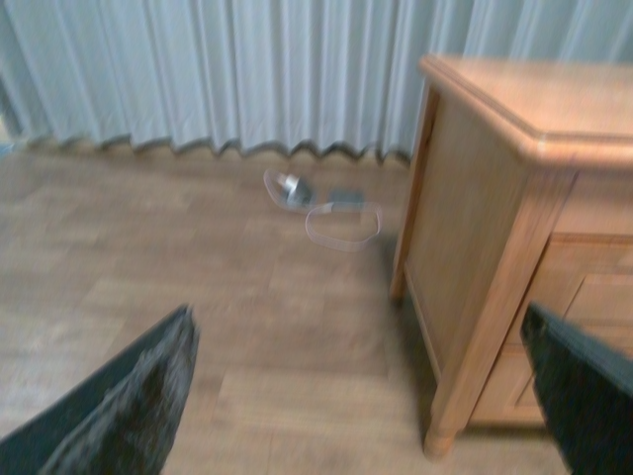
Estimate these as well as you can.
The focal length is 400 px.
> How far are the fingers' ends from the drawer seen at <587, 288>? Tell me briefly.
It's 39.8 cm.
